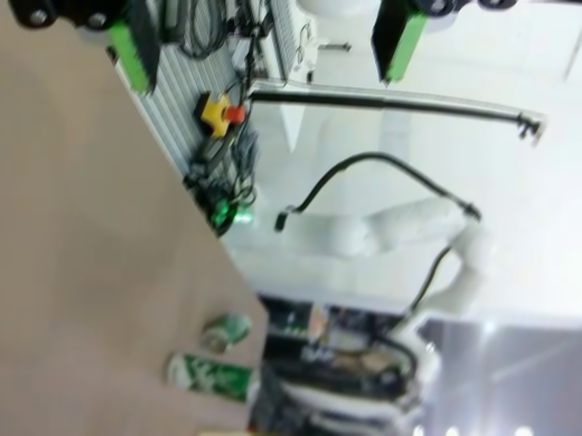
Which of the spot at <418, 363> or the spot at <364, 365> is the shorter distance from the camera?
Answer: The spot at <418, 363>.
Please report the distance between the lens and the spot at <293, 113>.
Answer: 56.7 inches.
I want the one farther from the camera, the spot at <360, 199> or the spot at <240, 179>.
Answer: The spot at <360, 199>.
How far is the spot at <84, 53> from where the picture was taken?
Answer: 12.5 inches.
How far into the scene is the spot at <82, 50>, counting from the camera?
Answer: 12.4 inches.
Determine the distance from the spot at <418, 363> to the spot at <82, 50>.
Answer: 42.5 inches.
